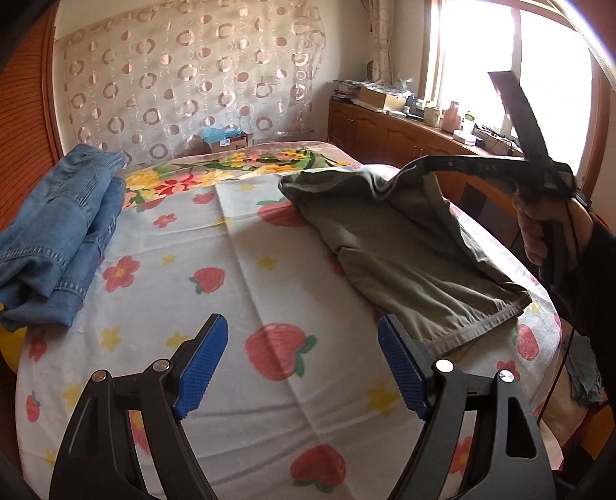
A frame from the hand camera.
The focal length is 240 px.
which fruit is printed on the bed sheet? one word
Strawberry
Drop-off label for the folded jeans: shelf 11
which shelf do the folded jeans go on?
shelf 11
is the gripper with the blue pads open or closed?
open, nothing between the pads
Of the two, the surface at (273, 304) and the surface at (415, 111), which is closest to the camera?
The surface at (273, 304)
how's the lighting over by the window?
The window is blown out to white by bright daylight.
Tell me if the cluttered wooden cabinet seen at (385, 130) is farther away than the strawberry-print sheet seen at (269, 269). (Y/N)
Y
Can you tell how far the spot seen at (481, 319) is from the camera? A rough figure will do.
0.17 meters
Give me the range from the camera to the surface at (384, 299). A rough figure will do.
0.19 meters
